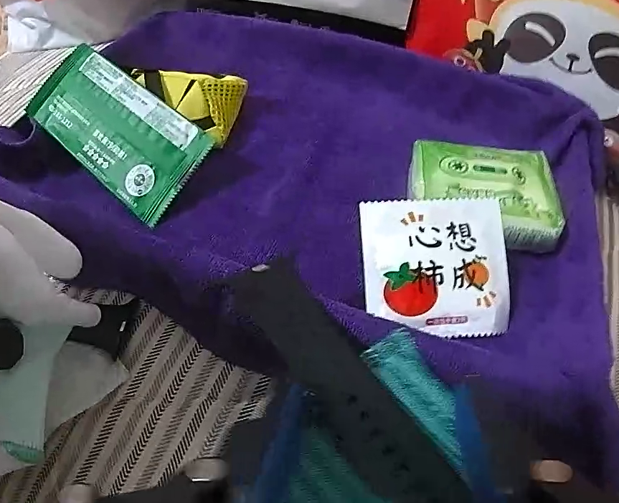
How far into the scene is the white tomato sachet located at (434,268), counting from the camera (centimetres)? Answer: roughly 18.0 centimetres
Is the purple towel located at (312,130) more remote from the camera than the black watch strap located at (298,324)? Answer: yes
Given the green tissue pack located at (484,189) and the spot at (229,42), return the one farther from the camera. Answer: the spot at (229,42)
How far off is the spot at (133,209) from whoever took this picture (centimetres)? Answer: roughly 21.3 centimetres
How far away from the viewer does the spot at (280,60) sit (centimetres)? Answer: roughly 29.3 centimetres
